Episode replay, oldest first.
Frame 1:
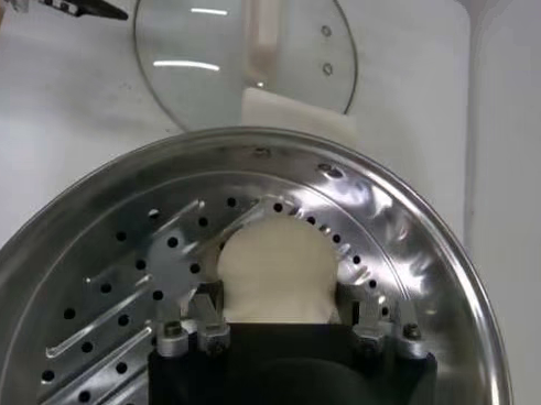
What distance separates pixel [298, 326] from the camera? 165 mm
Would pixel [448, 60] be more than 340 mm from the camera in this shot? yes
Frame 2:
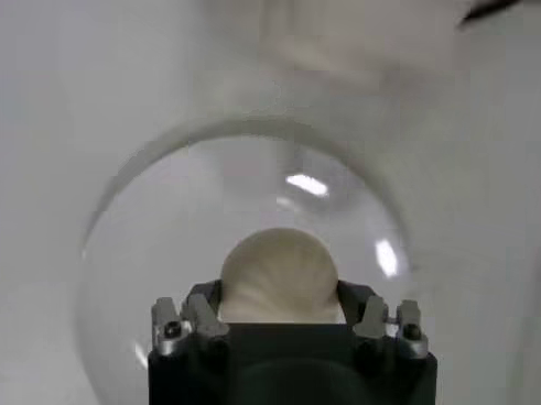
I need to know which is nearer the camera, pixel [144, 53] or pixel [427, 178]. pixel [144, 53]
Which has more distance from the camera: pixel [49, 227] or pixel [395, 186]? pixel [395, 186]
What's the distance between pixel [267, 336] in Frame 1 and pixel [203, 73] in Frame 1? 342 mm
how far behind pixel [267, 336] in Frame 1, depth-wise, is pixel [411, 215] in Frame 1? 96 mm
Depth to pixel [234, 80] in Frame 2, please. 340 mm
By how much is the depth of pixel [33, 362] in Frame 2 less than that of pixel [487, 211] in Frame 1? 154 mm
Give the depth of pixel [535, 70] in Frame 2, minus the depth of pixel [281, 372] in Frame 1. 261 mm
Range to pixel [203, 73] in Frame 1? 418 mm
